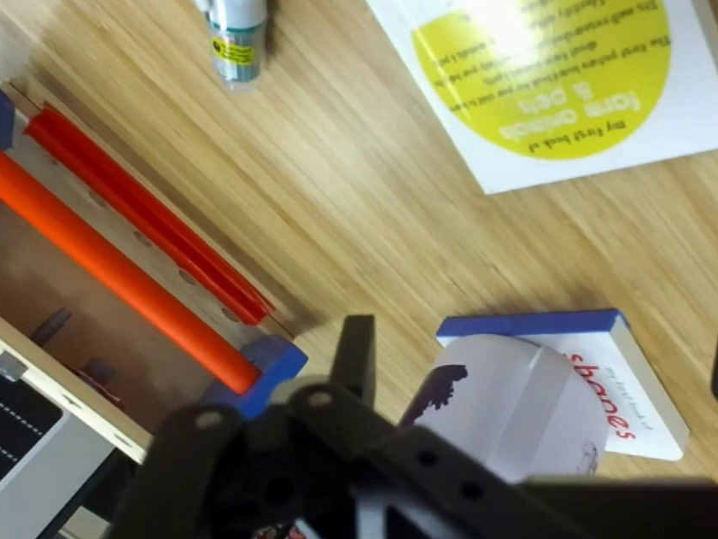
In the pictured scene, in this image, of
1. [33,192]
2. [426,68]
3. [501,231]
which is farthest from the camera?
[33,192]

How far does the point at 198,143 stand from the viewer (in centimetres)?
36.1

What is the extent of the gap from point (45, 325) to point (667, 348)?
14.41 inches

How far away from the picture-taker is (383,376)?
0.462m

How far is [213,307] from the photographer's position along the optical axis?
0.480 metres

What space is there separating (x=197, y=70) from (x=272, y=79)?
4.8 centimetres

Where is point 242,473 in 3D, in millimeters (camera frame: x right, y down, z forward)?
(-20, 35, 112)

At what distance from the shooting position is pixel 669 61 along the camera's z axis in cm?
16.7

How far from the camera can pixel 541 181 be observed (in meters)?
0.225

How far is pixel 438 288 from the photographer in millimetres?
335

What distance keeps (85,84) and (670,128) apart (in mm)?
326

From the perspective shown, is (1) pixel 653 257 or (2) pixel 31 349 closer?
(1) pixel 653 257

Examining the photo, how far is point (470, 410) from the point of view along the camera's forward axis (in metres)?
0.265

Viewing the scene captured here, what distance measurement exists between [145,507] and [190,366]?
0.420 m

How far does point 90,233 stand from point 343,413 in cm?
31.6

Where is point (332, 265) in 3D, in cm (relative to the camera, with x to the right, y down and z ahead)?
(-1.5, -0.3, 38.0)

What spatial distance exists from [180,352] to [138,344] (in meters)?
0.031

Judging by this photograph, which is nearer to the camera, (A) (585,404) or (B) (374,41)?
(B) (374,41)

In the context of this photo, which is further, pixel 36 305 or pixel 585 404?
pixel 36 305

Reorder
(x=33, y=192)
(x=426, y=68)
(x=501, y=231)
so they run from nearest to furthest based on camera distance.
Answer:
(x=426, y=68) → (x=501, y=231) → (x=33, y=192)

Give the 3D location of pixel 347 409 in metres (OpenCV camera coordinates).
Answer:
(-0.002, 0.025, 0.114)

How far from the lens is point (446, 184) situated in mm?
269

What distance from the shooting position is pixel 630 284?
24.9 centimetres
